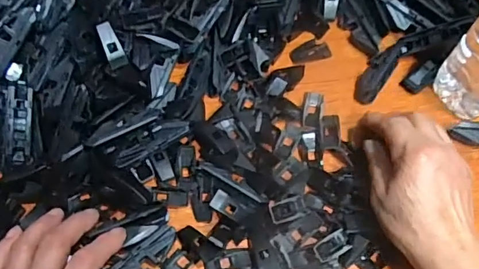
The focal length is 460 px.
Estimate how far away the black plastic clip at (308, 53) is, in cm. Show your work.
Edges: (289, 55), (329, 47)
Physical span ≈ 4.3 cm
Apparent span = √((329 - 289)² + (55 - 47)²) = 41 px
Distance from the camera = focal length · physical span / apparent span = 460 · 4.3 / 41 = 48.2 cm
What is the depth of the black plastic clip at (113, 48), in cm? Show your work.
Edges: (101, 23), (120, 67)
Physical span ≈ 4.4 cm
Apparent span = √((120 - 101)² + (67 - 23)²) = 48 px
Distance from the camera = focal length · physical span / apparent span = 460 · 4.4 / 48 = 42.2 cm
